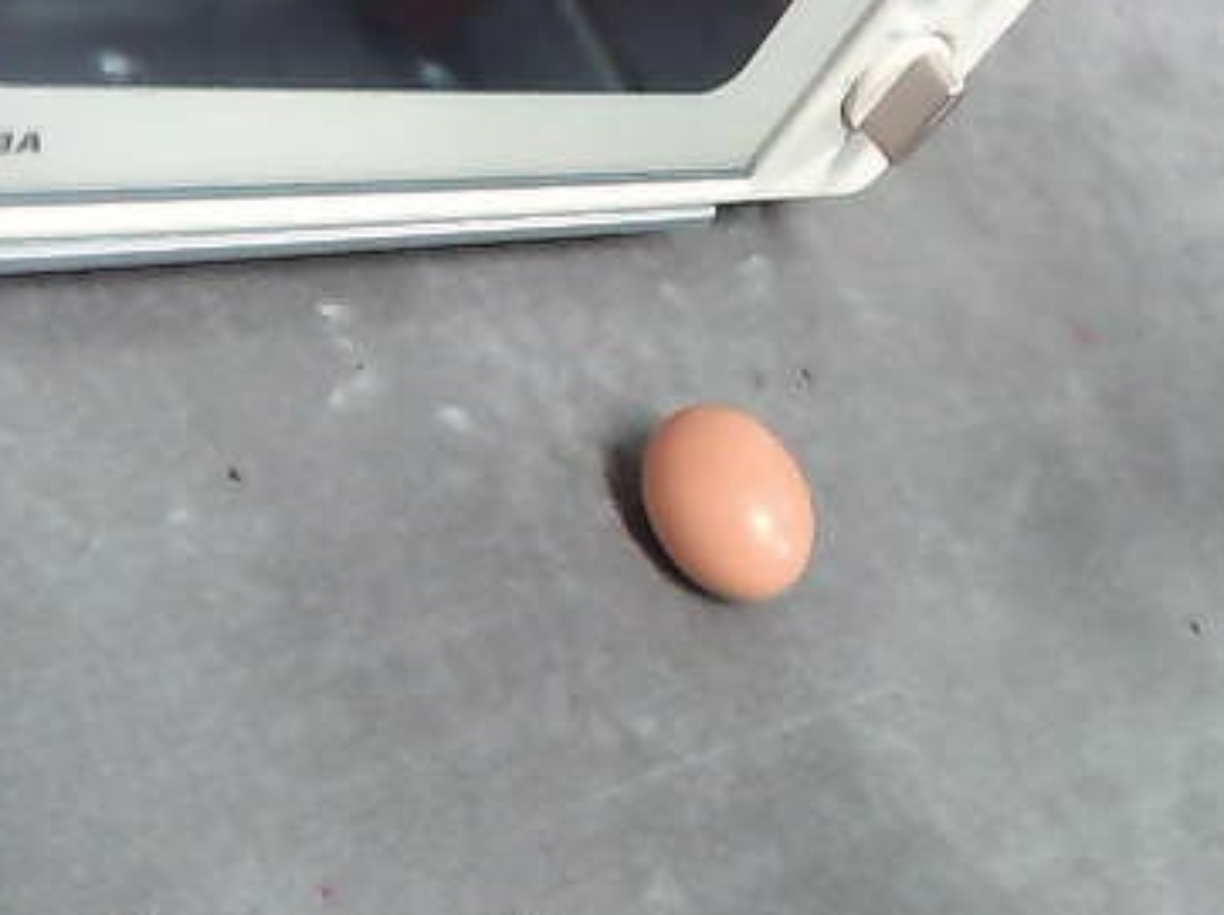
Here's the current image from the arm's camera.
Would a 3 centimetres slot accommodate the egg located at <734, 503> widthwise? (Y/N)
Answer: N.
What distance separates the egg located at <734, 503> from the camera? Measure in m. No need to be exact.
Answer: 0.43 metres.
